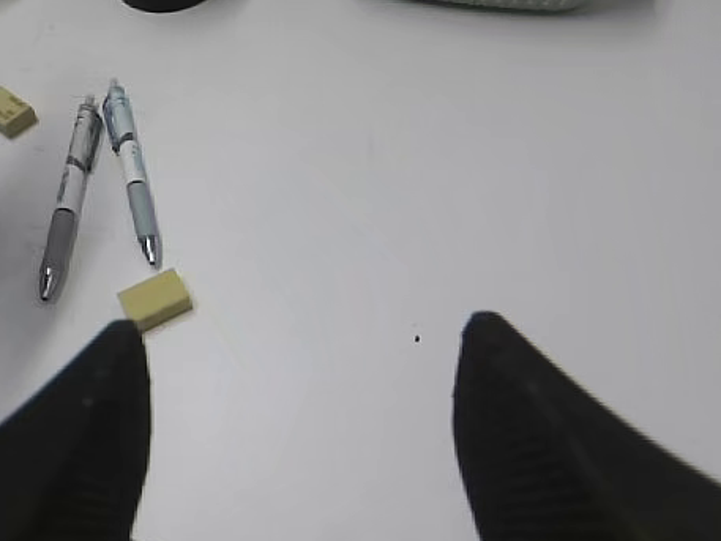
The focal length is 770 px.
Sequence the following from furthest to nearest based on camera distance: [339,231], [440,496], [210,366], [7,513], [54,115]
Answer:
[54,115], [339,231], [210,366], [440,496], [7,513]

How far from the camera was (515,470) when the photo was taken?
3.88 inches

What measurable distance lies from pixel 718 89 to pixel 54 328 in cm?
37.9

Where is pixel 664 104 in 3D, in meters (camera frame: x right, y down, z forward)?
(0.170, -0.093, 0.441)

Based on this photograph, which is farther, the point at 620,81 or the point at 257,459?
the point at 620,81

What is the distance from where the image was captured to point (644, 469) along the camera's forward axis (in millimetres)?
82

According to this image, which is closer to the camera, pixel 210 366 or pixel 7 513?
pixel 7 513

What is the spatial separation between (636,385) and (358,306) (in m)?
0.125

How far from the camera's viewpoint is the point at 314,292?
37.3 centimetres

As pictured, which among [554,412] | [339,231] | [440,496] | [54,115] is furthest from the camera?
[54,115]

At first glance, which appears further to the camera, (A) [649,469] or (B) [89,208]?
(B) [89,208]

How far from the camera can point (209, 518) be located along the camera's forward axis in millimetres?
316

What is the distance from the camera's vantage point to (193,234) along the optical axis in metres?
0.392

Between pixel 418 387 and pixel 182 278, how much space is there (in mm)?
126

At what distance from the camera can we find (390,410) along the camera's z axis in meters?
0.341

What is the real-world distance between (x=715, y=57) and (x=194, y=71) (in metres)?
0.307

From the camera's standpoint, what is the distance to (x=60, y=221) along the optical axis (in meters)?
0.387

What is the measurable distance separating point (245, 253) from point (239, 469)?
0.109m

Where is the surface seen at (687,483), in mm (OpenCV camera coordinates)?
(32, 21, 80)

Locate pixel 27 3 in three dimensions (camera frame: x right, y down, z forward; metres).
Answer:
(-0.220, -0.176, 0.491)

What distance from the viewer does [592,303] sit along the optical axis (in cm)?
37.0

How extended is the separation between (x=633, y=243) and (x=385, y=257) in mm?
121

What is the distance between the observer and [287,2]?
0.495 meters
